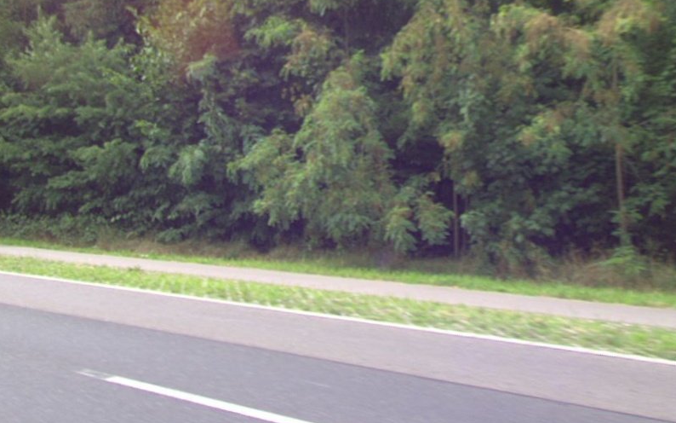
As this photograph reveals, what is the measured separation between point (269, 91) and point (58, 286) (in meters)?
8.90

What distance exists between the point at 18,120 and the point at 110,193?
2884 millimetres

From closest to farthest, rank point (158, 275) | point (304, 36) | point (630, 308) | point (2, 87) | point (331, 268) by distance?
point (630, 308), point (158, 275), point (331, 268), point (304, 36), point (2, 87)

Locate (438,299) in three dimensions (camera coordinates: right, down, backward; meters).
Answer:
(1.21, 1.04, -10.67)

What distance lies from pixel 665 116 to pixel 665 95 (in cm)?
32

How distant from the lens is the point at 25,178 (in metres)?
24.6

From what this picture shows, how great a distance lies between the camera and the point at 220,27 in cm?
1838

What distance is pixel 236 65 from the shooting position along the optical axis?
741 inches

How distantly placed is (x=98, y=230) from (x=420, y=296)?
37.5ft

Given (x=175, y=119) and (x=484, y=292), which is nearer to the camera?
(x=484, y=292)

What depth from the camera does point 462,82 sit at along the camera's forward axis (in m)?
16.4

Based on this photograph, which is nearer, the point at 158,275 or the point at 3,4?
the point at 158,275

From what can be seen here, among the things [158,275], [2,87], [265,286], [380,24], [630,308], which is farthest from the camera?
[2,87]

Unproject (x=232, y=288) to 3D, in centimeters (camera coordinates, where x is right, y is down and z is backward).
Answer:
(-134, 93, -1055)

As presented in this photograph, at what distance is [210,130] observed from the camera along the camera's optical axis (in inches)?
736

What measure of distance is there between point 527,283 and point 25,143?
43.9 feet

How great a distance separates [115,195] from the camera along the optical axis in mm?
20614

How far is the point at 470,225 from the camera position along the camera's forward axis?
14039 mm

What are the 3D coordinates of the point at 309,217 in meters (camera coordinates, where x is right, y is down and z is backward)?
(-0.57, 0.09, -16.10)

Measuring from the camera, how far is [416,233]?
13486mm

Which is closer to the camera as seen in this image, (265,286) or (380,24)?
(265,286)

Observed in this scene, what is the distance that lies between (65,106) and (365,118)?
37.9 feet

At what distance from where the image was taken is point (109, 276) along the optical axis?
1216 cm
